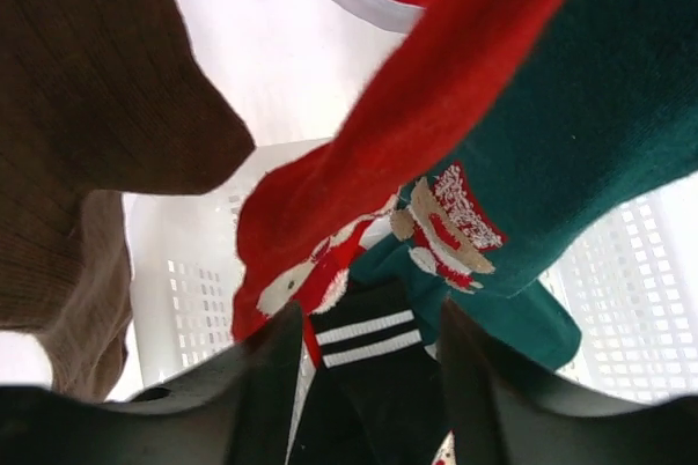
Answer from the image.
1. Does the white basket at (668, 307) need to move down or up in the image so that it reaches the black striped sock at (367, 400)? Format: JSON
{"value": "down"}
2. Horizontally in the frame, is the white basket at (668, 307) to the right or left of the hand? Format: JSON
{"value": "right"}
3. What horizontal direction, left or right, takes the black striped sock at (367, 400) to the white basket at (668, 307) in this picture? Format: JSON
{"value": "right"}
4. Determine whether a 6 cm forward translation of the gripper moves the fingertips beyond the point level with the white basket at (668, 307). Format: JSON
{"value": false}
